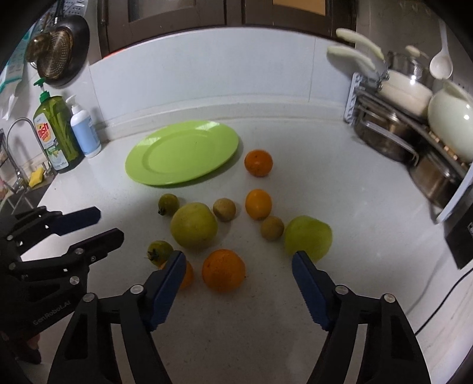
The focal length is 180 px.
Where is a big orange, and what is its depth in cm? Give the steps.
Pixel: (223, 270)
Endpoints: (207, 257), (240, 286)
Span in pixels = sqrt((240 - 207)**2 + (286 - 257)**2) = 44 px
Real span ~ 3.9 cm
Distance = focal length * real span / span in pixels = 180 * 3.9 / 44 = 16.0 cm
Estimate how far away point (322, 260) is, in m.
0.18
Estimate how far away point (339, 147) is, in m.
0.35
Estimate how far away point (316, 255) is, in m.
0.16
